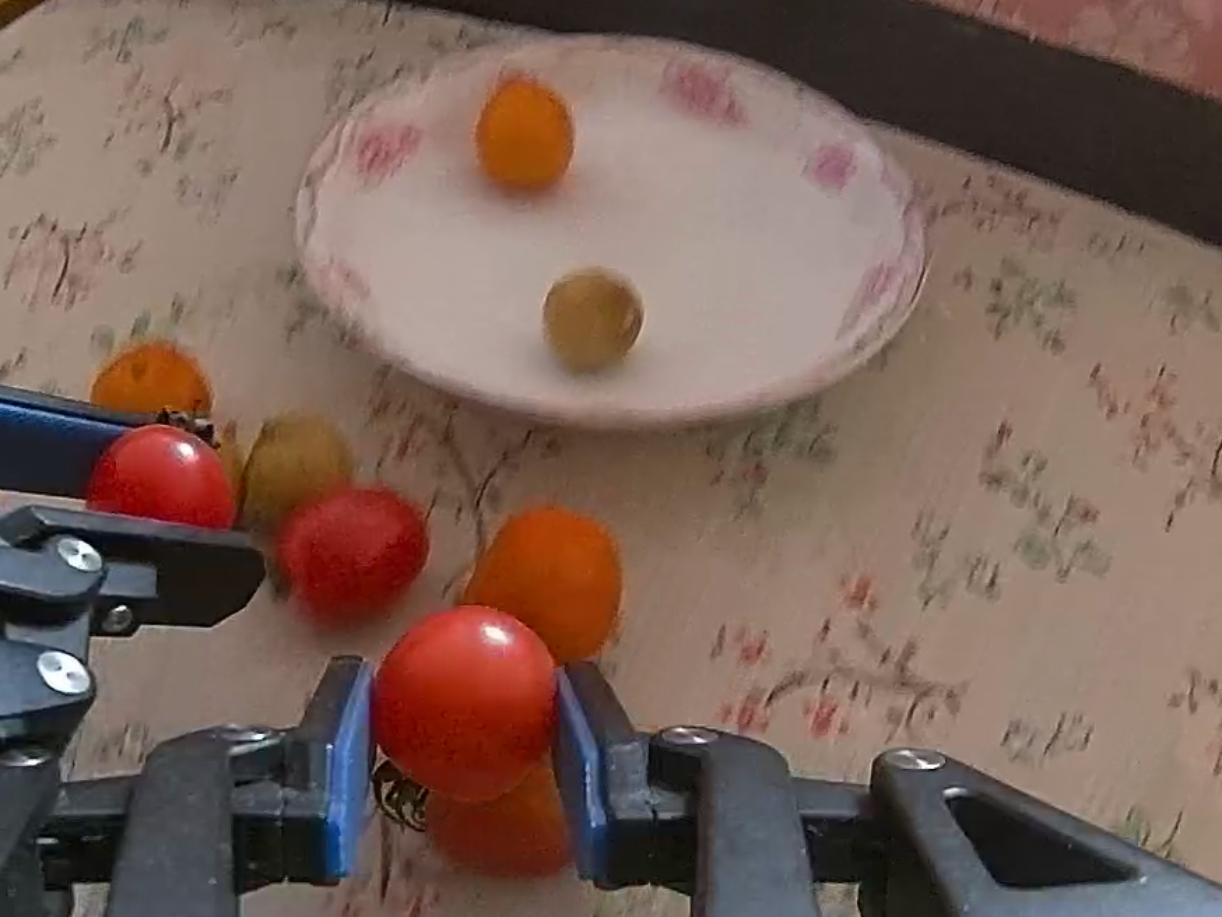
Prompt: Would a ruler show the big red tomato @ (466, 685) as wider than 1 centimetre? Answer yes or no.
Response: yes

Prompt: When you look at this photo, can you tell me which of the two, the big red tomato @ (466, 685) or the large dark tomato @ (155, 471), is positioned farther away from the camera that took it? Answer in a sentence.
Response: Of the big red tomato @ (466, 685) and the large dark tomato @ (155, 471), the more remote from the camera is the large dark tomato.

